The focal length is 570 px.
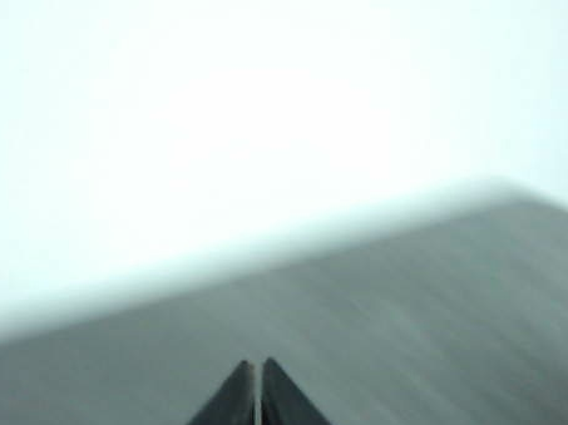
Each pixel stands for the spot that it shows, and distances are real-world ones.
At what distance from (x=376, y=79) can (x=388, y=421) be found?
1.686 ft

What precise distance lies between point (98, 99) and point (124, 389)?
0.334 m

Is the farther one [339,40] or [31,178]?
[339,40]

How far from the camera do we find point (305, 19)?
2.558ft

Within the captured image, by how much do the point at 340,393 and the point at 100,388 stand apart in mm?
263

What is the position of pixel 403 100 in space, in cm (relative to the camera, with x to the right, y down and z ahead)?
(18.8, -17.7, 92.4)

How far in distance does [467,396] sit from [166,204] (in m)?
0.442

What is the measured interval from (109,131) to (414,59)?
0.483 metres

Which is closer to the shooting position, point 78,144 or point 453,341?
point 78,144

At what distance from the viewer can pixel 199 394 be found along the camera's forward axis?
608mm

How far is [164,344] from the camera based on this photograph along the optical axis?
68.8cm

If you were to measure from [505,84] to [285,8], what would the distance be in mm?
449

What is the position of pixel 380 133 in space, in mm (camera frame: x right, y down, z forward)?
(154, -126, 929)

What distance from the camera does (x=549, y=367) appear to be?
684 mm

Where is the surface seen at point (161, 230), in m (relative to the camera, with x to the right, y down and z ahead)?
(-0.169, 0.024, 0.777)

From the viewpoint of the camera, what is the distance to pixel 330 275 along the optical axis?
0.859 metres

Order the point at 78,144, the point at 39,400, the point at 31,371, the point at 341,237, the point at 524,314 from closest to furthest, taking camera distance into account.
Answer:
the point at 39,400 → the point at 31,371 → the point at 78,144 → the point at 524,314 → the point at 341,237

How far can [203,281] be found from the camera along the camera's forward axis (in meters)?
0.827

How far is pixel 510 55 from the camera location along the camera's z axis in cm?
98.0

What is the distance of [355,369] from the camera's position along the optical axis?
0.662 m

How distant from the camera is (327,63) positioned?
827 mm

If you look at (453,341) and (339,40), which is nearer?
(453,341)

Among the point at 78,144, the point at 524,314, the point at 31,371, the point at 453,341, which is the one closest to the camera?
the point at 31,371
